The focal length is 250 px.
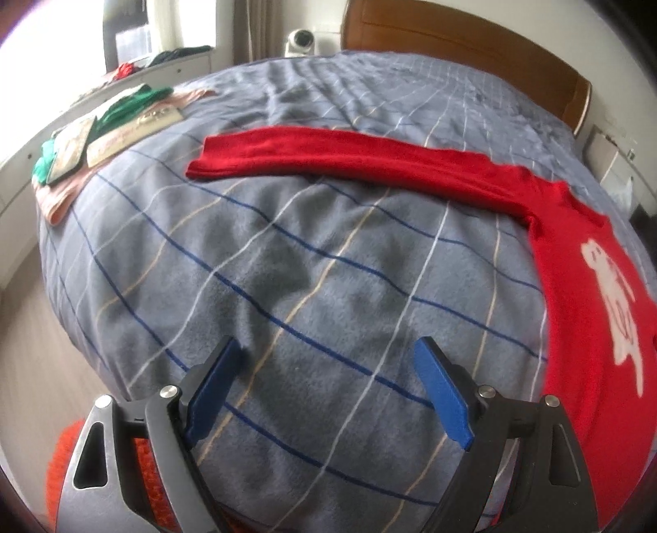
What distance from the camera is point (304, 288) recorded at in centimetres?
12.6

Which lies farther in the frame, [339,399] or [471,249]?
[471,249]

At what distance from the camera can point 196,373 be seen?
77 mm

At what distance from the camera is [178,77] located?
1.162 meters

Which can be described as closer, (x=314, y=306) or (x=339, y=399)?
(x=339, y=399)

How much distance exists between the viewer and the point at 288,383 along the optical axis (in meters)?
0.102

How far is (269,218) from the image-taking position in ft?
0.499

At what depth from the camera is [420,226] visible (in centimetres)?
16.1

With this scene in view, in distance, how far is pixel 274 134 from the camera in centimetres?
20.9

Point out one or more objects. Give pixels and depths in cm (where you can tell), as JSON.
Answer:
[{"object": "grey checked blanket", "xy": [288, 279], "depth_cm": 12.8}, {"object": "wooden headboard", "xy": [472, 45]}, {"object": "red sweater", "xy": [591, 328]}]

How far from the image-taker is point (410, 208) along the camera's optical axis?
0.170 metres

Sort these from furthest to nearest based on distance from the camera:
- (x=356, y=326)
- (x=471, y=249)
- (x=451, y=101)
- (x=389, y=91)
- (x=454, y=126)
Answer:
(x=451, y=101), (x=389, y=91), (x=454, y=126), (x=471, y=249), (x=356, y=326)

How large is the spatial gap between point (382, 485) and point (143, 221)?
0.697 ft

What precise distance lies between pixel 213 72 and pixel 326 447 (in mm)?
2281

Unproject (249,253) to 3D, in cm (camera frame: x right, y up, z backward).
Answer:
(-4.2, 1.0, -13.5)

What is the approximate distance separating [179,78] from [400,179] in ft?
6.494

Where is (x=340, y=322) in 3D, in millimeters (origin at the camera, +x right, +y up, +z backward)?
(6, -24, -118)

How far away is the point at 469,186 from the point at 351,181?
0.333ft
